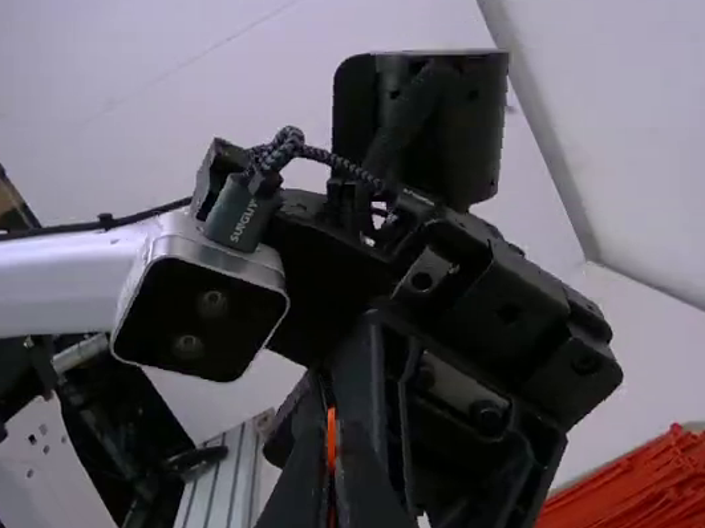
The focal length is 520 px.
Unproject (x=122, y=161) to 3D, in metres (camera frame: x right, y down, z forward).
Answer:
(-0.359, -0.161, 0.794)

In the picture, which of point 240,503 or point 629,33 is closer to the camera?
point 629,33

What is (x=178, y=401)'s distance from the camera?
2.949 feet

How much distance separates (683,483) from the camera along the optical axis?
1.569 feet

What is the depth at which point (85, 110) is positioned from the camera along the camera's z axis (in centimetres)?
76.9

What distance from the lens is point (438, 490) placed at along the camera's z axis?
145mm

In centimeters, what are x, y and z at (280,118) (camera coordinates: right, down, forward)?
(-11.3, -22.8, 81.1)

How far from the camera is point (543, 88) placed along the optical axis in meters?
0.827

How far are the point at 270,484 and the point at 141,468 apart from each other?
1.500 m

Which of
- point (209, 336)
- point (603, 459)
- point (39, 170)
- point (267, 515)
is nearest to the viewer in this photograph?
point (267, 515)

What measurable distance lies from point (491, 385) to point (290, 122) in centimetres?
73.1

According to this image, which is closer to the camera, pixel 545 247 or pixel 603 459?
pixel 603 459

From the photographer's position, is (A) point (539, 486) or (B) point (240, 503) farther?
(B) point (240, 503)

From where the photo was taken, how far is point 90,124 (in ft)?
2.542

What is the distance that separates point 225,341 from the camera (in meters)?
0.153

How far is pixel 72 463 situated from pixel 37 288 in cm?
18.2

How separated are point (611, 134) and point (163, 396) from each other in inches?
32.04

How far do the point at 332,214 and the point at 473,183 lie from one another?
0.060m

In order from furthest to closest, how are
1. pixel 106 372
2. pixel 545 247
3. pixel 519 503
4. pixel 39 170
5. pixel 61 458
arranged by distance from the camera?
pixel 106 372
pixel 545 247
pixel 39 170
pixel 61 458
pixel 519 503

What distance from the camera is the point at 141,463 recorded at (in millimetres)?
2002

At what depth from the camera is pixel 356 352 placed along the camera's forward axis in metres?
0.141

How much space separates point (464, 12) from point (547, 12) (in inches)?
5.39

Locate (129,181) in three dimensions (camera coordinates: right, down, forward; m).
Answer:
(-0.352, -0.131, 0.802)
